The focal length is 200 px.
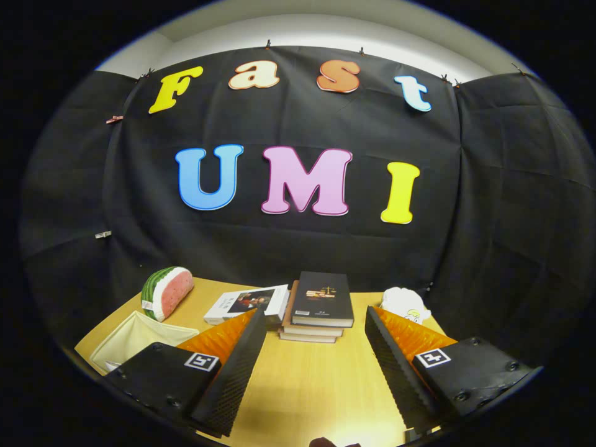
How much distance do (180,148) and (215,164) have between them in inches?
9.06

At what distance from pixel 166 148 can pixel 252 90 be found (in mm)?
516

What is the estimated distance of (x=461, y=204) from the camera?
79.3cm

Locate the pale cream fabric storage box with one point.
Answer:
(131,347)

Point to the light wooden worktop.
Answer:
(311, 385)

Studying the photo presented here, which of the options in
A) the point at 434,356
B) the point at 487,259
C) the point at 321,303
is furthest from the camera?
the point at 487,259

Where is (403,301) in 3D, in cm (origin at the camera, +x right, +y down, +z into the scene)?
(31.7, 27.1, 51.5)

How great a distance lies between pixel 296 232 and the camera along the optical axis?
865 millimetres

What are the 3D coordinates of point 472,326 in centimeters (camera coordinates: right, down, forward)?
(82.9, 57.1, 57.6)

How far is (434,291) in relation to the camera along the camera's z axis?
88.5cm

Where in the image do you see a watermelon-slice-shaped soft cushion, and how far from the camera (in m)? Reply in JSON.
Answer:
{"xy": [167, 292], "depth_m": 0.565}

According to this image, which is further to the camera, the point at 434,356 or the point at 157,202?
the point at 157,202

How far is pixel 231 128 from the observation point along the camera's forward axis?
2.540 feet

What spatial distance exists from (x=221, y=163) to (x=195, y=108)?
38.8cm

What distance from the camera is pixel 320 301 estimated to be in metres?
0.54

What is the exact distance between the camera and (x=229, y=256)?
89.1 centimetres

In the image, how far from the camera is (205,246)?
883mm

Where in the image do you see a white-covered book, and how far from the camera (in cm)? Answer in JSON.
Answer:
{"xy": [249, 304], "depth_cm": 56.7}

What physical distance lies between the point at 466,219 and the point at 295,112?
3.278 ft

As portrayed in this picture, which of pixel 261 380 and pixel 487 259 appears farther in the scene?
pixel 487 259

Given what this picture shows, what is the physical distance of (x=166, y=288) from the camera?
0.56m
